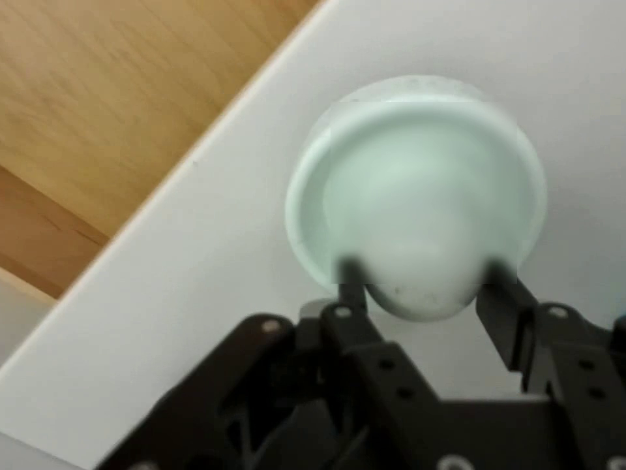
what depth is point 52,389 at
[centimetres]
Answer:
34.8
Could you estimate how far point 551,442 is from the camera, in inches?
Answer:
3.3
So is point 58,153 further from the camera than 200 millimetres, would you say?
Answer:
Yes.
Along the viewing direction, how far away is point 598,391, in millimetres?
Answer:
87
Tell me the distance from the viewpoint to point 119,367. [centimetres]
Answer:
32.8
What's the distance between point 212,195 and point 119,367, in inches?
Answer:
6.3
